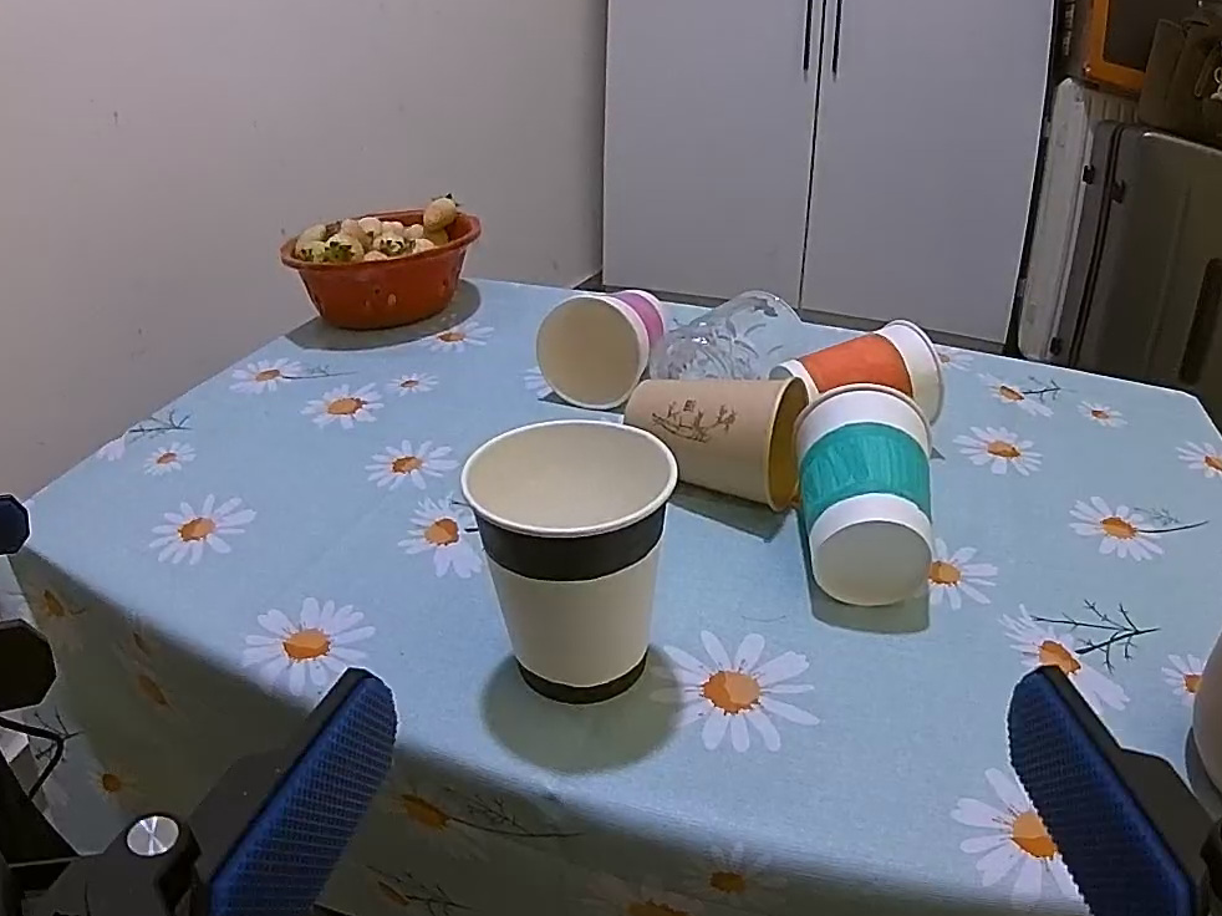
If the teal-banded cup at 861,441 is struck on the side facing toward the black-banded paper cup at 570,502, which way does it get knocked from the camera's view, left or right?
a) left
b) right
b
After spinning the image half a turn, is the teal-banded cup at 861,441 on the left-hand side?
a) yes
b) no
a
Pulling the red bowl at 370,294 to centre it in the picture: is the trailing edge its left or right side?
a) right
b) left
b
